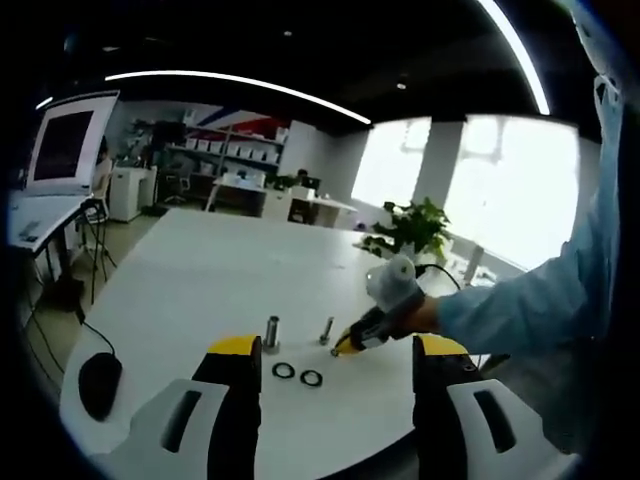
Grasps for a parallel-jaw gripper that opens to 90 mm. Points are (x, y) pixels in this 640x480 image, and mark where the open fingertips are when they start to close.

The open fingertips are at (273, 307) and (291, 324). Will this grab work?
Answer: No

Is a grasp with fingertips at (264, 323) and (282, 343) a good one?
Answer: Yes

